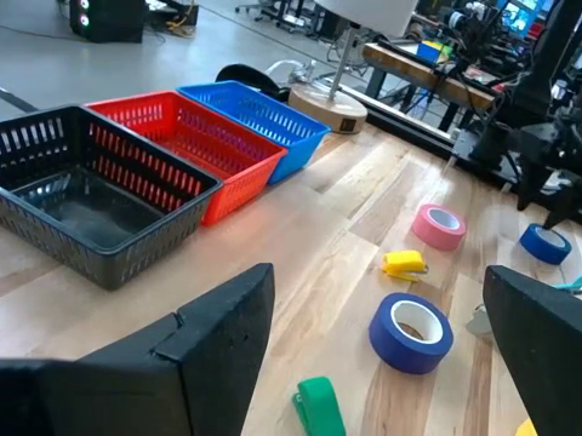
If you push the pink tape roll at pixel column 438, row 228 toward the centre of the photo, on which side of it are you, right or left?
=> Right.
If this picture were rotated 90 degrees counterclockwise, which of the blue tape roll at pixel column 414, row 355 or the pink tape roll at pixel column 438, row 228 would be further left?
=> The pink tape roll.
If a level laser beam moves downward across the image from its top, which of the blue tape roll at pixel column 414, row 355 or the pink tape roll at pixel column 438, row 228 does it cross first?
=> The pink tape roll.
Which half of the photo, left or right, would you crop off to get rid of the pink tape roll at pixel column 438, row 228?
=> Right.
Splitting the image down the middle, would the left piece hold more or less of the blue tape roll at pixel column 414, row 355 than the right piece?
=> Less.
